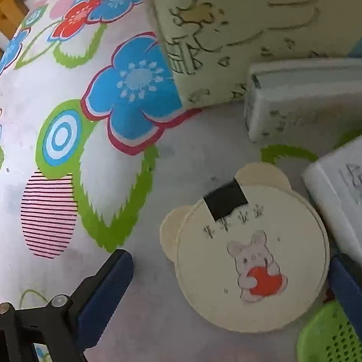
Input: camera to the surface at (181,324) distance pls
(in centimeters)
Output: 9.4 centimeters.
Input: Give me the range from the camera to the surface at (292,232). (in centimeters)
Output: 8.6 centimeters.
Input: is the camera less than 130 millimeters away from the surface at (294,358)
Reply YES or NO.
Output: YES.
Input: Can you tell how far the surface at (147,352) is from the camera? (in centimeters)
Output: 9.2 centimeters.
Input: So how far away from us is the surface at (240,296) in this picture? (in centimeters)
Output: 8.5 centimeters.
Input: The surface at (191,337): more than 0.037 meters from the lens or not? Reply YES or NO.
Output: YES.
